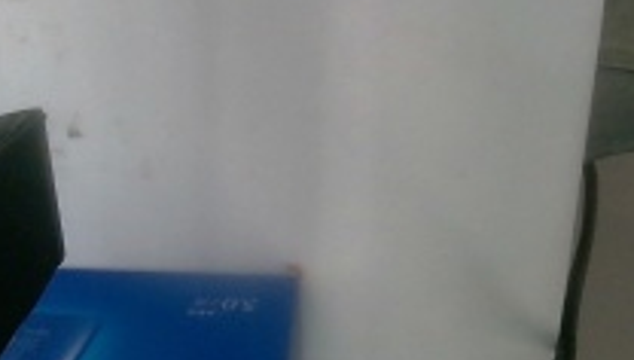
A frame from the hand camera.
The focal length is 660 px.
Prompt: Camera distance of the spot at 275,227? Answer in mm. No need to be exact.
Response: Along the camera's viewing axis, the spot at 275,227 is 353 mm out.

Prompt: So how far away from us is the spot at 516,202 in this picture? Answer in mm. No need to be exact.
Response: By my estimate, the spot at 516,202 is 340 mm from the camera.

Prompt: Work out how far the spot at 220,120 is from the camera's viewpoint. Answer in mm. No need to be exact.
Response: The camera is separated from the spot at 220,120 by 329 mm.

Prompt: Quick check: how far is the spot at 220,120 from the spot at 507,56? Answer in mm. No need to be exact.
Response: The straight-line distance between the spot at 220,120 and the spot at 507,56 is 142 mm.

Prompt: Could you estimate how far the spot at 50,337 is from the camera? Answer in mm. No need to be exact.
Response: From where the picture was taken, the spot at 50,337 is about 316 mm away.

